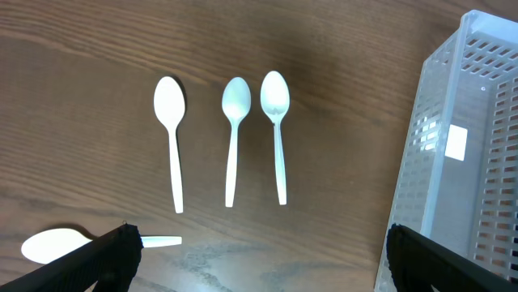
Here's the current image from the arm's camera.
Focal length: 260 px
Tell me whether the white spoon at (170, 101) or the white basket at (456, 202) is closer to the end effector's fingertips. -> white spoon
